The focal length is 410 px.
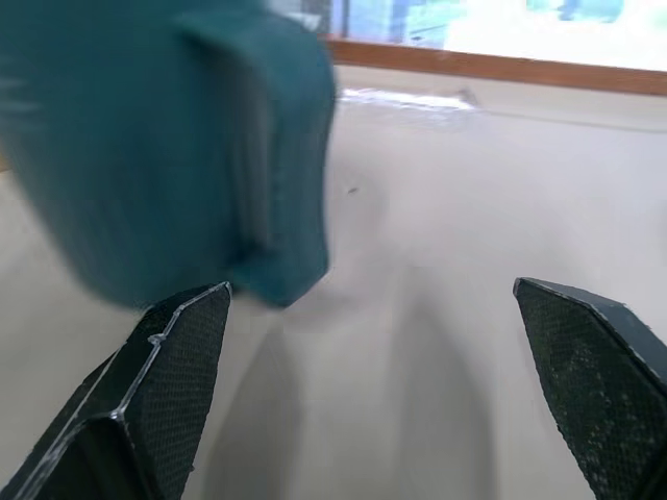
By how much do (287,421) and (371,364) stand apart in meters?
0.03

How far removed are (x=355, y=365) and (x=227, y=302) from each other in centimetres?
4.0

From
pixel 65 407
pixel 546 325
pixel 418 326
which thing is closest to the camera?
pixel 65 407

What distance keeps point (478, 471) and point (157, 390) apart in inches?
2.86

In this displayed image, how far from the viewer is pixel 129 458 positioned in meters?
0.06

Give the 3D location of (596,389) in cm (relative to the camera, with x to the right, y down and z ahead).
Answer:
(4.4, 2.3, 6.7)

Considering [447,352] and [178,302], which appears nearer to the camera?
[178,302]

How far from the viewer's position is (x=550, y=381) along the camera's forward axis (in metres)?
0.08

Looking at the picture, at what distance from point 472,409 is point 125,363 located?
8.1cm

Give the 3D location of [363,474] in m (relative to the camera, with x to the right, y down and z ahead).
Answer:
(0.008, 0.050, 0.091)

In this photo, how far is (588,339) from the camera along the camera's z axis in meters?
0.07

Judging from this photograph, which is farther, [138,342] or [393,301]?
[393,301]

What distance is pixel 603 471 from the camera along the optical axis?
65 mm

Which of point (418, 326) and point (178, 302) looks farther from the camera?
point (418, 326)

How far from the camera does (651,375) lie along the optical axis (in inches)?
2.37

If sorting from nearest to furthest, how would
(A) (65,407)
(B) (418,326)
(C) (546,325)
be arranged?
1. (A) (65,407)
2. (C) (546,325)
3. (B) (418,326)

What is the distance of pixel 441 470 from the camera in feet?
0.30

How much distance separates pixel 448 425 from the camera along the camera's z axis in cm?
10.0

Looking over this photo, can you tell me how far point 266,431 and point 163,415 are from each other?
0.127 ft

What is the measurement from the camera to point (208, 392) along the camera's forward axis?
0.08m

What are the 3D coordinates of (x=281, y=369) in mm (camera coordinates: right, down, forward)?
(-12, 32, 110)

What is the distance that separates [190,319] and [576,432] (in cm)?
7.3

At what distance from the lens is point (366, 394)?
0.347ft
